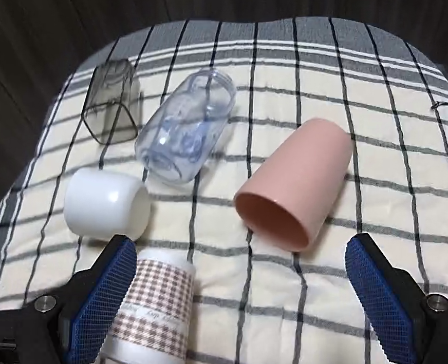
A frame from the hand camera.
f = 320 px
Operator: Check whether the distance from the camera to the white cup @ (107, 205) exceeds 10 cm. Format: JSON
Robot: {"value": true}
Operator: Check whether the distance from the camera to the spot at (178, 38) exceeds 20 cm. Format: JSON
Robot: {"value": true}
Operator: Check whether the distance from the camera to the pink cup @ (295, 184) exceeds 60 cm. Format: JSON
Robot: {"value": false}
